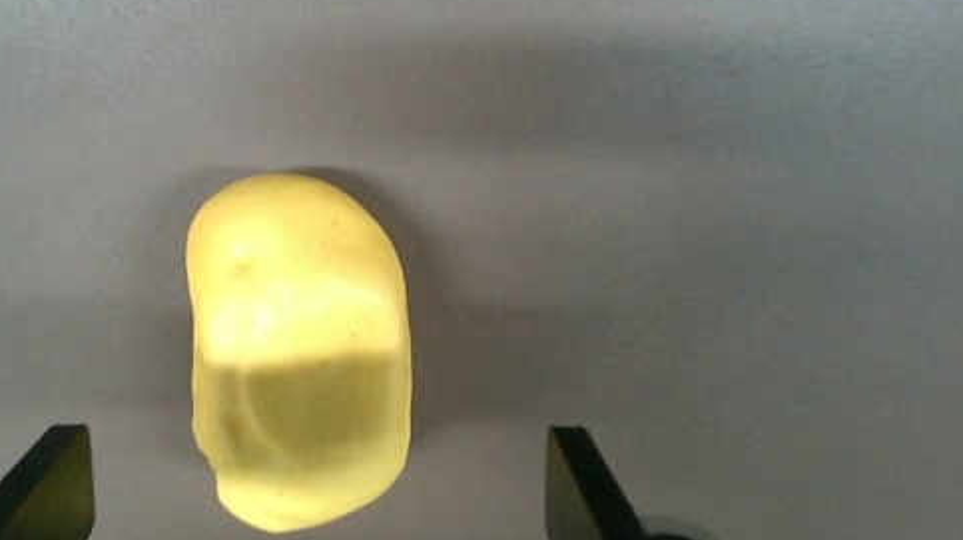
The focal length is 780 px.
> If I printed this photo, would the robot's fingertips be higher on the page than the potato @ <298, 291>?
no
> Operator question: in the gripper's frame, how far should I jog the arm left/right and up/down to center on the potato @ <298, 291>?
0.2 in left, 1.5 in up
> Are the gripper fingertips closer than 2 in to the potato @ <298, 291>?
yes
